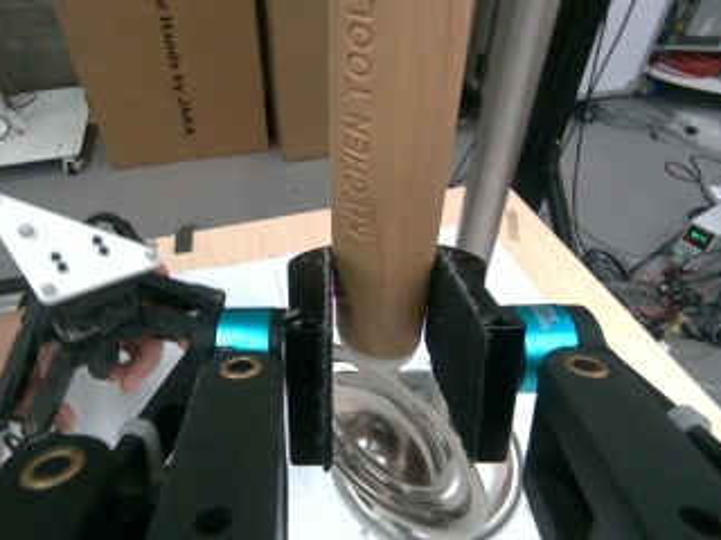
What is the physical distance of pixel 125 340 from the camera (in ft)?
0.999

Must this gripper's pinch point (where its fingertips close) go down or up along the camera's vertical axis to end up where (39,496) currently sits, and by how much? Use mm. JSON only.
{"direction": "down", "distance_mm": 16}

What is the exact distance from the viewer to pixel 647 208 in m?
1.784

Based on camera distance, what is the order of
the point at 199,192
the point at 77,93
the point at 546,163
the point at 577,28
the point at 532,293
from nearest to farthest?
the point at 532,293 → the point at 577,28 → the point at 546,163 → the point at 199,192 → the point at 77,93

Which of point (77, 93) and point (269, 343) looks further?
point (77, 93)

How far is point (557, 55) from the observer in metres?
1.215

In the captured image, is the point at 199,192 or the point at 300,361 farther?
the point at 199,192

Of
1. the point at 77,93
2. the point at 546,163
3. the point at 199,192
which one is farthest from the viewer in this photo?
the point at 77,93

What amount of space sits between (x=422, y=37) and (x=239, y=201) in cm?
175.4

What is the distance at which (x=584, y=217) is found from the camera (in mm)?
1742

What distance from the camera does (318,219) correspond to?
0.632m

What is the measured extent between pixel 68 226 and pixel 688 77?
8.926 feet

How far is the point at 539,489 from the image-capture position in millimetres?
73

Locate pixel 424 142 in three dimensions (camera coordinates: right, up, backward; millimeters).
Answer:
(11, 22, -84)

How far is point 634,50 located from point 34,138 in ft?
8.470

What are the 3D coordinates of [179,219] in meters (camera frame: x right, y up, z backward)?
(-0.633, 0.177, -1.670)

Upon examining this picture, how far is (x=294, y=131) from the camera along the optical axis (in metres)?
1.853

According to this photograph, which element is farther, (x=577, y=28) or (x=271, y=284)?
(x=577, y=28)

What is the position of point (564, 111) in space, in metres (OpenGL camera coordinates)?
(0.526, 0.412, -1.298)

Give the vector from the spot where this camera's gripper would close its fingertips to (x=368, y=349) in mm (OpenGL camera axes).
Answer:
(0, -13, -8)

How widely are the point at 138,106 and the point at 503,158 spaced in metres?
1.829

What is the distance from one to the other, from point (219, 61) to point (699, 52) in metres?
2.144

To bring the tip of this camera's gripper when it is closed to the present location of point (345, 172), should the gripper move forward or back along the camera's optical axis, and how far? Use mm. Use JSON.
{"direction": "back", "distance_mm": 22}

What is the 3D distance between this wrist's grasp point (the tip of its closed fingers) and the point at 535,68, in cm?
12.0

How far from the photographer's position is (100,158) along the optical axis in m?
1.941

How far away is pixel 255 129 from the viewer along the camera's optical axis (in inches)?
75.87

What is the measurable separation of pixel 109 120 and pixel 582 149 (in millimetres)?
1868
